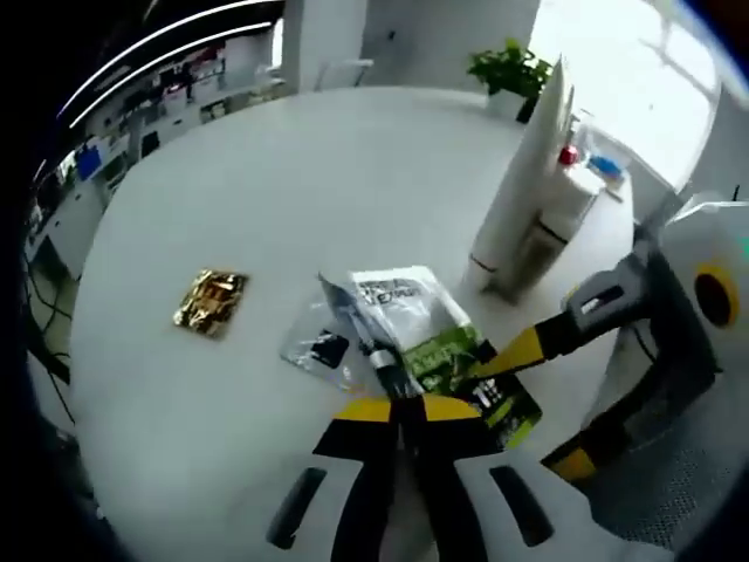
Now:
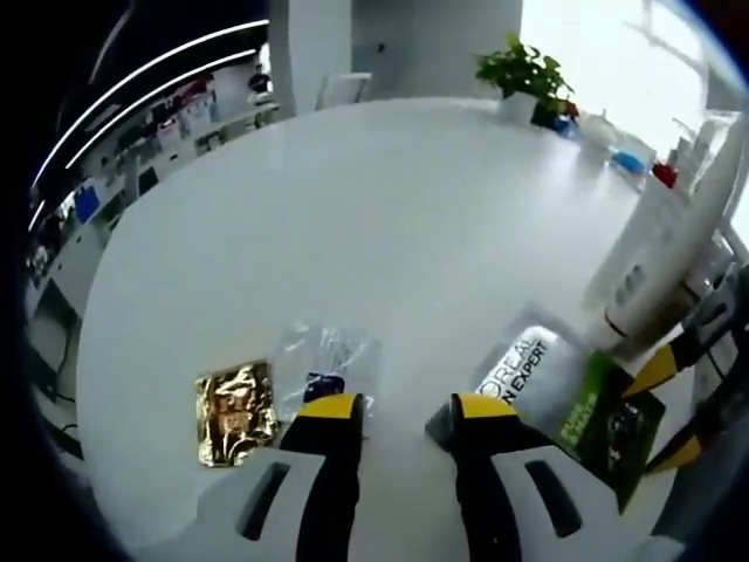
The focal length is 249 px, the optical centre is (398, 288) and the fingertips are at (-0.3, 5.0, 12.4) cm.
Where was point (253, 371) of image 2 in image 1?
[235, 278]
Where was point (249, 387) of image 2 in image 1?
[230, 287]
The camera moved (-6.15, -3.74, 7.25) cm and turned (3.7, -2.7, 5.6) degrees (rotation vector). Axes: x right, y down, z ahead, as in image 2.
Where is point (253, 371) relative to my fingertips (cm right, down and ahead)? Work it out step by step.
Same point in image 1: (235, 278)
Lens distortion: too large to triangulate
Depth ≈ 13.0 cm
Right of the camera ≈ -9.1 cm
Down from the camera ≈ 5.2 cm
From the fingertips = (right, down, depth) − fingertips = (-9.1, 5.2, 13.0) − (-0.3, 5.0, 12.4) = (-8.8, 0.2, 0.6) cm
If I closed now, would that point be between the fingertips? no
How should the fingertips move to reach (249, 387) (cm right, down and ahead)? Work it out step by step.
Same point in image 1: (230, 287)
Lens distortion: too large to triangulate
Depth ≈ 12.3 cm
Right of the camera ≈ -9.1 cm
Down from the camera ≈ 6.1 cm
From the fingertips = (right, down, depth) − fingertips = (-9.1, 6.1, 12.3) − (-0.3, 5.0, 12.4) = (-8.8, 1.1, -0.1) cm
If I closed now, would that point be between the fingertips? no
